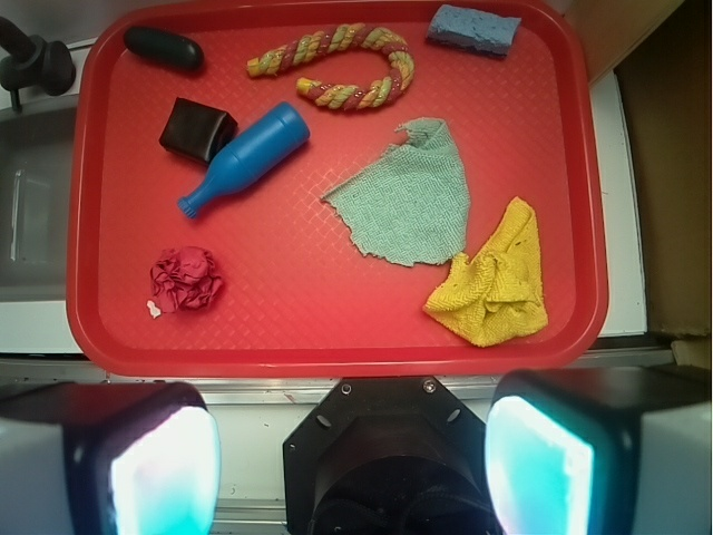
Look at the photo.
[request] What's the distance from my viewpoint to the blue cloth located at [410, 197]? No need to be exact.
[reply] 0.27 meters
[request] Please report the distance between the lens and the red tray located at [335, 323]. No need to be exact.
[reply] 0.28 meters
[request] Is the crumpled yellow cloth located at [496, 279] nearer than 0.2 meters to the camera or not? (Y/N)
[reply] N
[request] How much distance separates the camera from point [49, 175]? No need to be exact.
[reply] 0.30 meters
[request] What is the depth value of point [439, 188]? No need to be exact.
[reply] 0.27 meters
[request] Estimate depth: point [343, 55]. No need to be exact.
[reply] 0.29 meters
